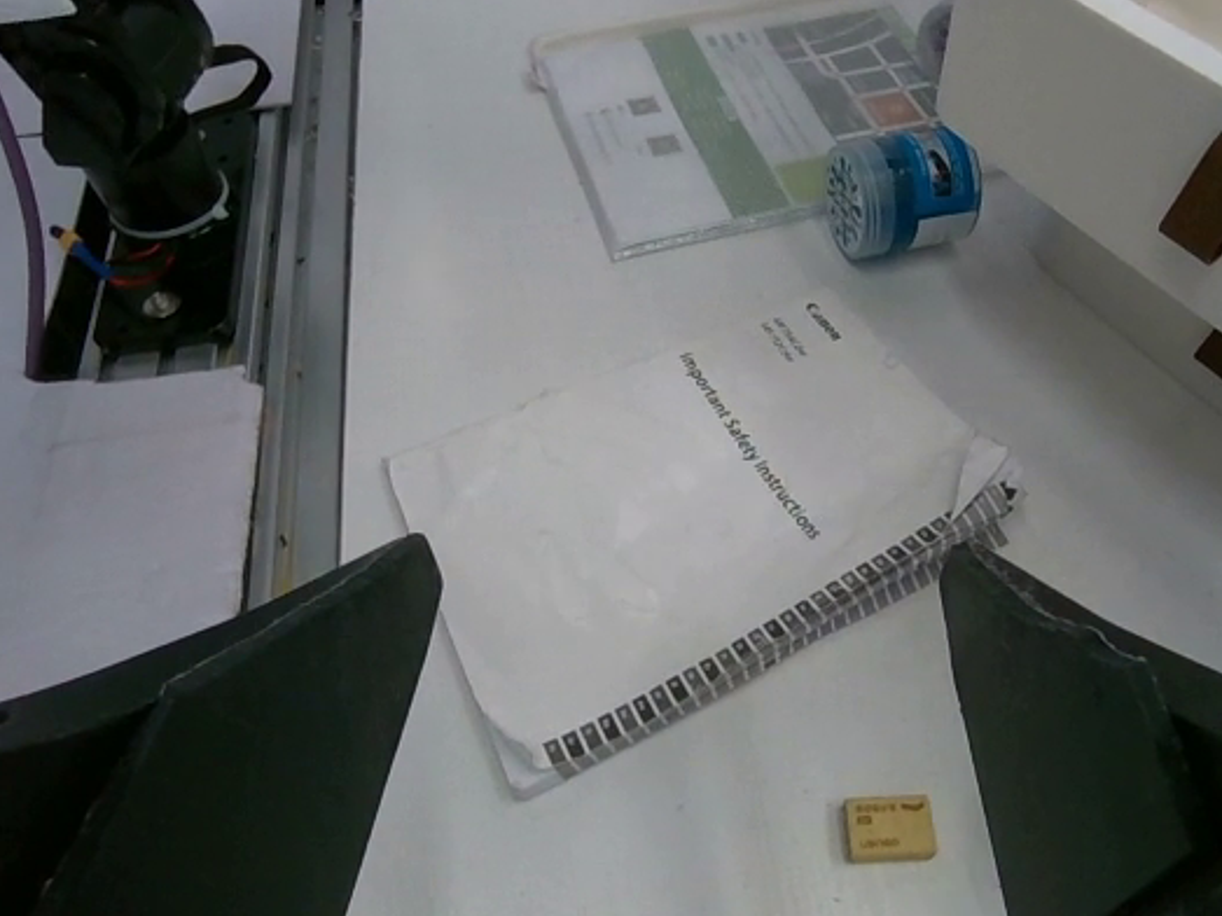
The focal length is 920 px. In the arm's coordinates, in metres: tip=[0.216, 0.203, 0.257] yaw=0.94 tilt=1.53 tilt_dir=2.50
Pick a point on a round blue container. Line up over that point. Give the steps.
Round blue container: pixel (900, 190)
Where the gripper would land: (679, 892)
Offset right in the image ≈ 0.108 m
Offset up in the image ≈ 0.337 m
Image right, in the arm's axes = (cos(yaw), sin(yaw)) = (cos(0.94), sin(0.94)) = (0.590, 0.808)
Image up, in the arm's axes = (-sin(yaw), cos(yaw)) = (-0.808, 0.590)
Move = offset right · image right + offset up · image up = 0.108 · (0.590, 0.808) + 0.337 · (-0.808, 0.590) = (-0.209, 0.286) m
Goal = tip + move = (0.216, 0.203) + (-0.209, 0.286) = (0.007, 0.489) m
Length of the move = √((-0.209)² + 0.286²) = 0.354 m
Lined up before moving (within 0.02 m)? 0.354 ≥ 0.02, so no
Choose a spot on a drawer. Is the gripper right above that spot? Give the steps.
Drawer: pixel (1134, 26)
Where the gripper would land: (679, 892)
Offset right in the image ≈ 0.132 m
Offset up in the image ≈ 0.198 m
Image right, in the arm's axes = (cos(yaw), sin(yaw)) = (cos(0.94), sin(0.94)) = (0.590, 0.808)
Image up, in the arm's axes = (-sin(yaw), cos(yaw)) = (-0.808, 0.590)
Move = offset right · image right + offset up · image up = 0.132 · (0.590, 0.808) + 0.198 · (-0.808, 0.590) = (-0.082, 0.223) m
Goal = tip + move = (0.216, 0.203) + (-0.082, 0.223) = (0.134, 0.426) m
Length of the move = √((-0.082)² + 0.223²) = 0.238 m
Lined up (within 0.02 m)? 0.238 ≥ 0.02, so no
